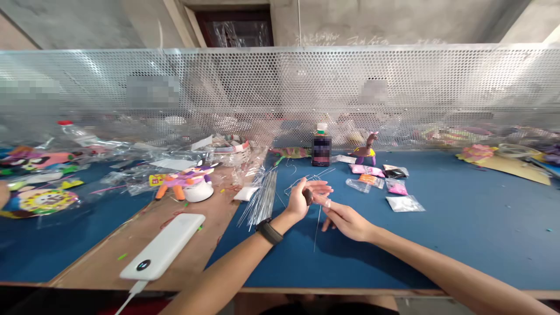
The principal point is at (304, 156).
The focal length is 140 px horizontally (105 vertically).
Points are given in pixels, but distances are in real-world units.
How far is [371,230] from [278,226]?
0.19 metres

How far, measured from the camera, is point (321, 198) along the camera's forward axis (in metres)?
0.34

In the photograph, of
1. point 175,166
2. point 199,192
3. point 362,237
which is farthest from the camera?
point 175,166

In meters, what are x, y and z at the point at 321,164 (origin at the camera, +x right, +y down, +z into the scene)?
(0.073, 0.045, 0.611)

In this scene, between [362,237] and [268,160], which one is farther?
[268,160]

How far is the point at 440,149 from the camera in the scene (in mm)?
733

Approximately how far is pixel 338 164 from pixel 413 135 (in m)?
0.55

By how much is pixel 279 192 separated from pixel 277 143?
37.8 centimetres

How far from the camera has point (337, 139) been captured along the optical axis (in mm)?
772

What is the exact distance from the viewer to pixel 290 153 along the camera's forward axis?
617mm

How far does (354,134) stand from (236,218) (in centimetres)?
73.3

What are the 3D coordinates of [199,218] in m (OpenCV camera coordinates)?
(-0.273, 0.212, 0.370)

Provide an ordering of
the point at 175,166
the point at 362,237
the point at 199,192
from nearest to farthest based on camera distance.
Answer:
the point at 362,237
the point at 199,192
the point at 175,166

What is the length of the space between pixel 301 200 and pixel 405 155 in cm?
63.6

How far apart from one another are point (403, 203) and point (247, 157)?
0.62 m

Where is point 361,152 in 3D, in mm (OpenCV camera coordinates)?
(235, -25, 589)

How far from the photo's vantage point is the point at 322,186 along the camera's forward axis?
375 millimetres

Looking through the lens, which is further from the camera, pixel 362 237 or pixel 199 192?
pixel 199 192

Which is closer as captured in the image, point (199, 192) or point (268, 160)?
point (199, 192)

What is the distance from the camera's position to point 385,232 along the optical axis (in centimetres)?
29.2

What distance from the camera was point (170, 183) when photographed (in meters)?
0.39

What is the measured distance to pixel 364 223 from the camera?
0.30 m

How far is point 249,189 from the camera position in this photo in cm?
44.9
